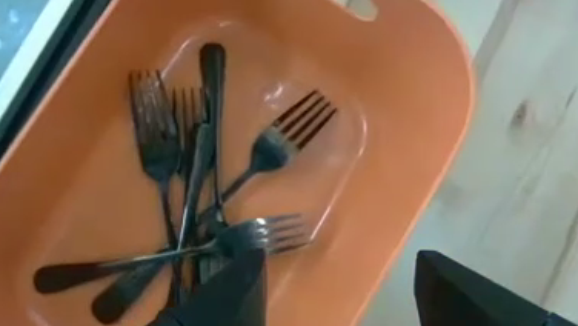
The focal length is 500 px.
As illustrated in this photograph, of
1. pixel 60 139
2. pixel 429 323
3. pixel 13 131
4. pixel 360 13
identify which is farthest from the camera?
pixel 360 13

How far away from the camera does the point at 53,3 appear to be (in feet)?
1.081

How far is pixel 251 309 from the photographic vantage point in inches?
3.20

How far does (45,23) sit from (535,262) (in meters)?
0.365

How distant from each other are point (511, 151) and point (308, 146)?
14.3 cm

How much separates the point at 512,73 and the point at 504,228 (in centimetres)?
11.0

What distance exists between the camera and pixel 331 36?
0.978 feet

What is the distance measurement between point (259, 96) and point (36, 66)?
0.464ft

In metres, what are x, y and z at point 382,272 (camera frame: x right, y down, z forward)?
(0.040, 0.047, 0.210)

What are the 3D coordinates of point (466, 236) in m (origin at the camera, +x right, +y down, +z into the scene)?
(0.122, 0.050, 0.338)

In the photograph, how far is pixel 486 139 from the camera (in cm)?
34.6

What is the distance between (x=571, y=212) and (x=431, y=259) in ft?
0.986

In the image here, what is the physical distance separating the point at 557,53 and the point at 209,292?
1.174 ft

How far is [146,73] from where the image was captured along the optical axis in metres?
0.322

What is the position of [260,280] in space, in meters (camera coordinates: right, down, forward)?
(-0.005, 0.022, 0.091)

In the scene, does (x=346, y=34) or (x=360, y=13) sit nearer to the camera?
(x=346, y=34)

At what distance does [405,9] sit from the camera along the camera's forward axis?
0.776ft

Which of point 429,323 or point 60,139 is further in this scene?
point 60,139

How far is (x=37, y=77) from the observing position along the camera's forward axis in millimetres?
316

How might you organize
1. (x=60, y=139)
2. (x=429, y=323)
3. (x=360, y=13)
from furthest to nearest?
(x=360, y=13) > (x=60, y=139) > (x=429, y=323)

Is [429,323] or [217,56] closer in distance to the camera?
[429,323]

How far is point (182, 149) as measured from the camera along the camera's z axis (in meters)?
0.326

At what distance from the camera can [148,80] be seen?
32.3cm
